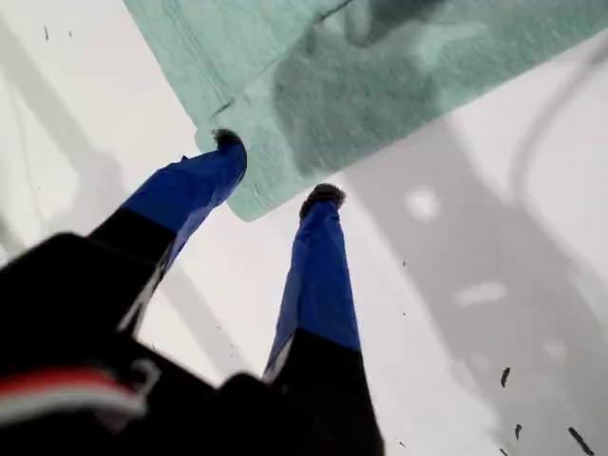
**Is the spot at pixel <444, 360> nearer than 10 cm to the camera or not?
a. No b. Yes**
a. No

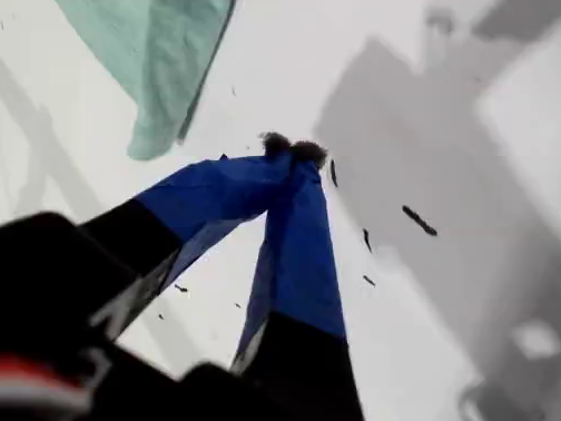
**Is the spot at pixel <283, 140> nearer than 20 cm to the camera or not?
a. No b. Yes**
a. No

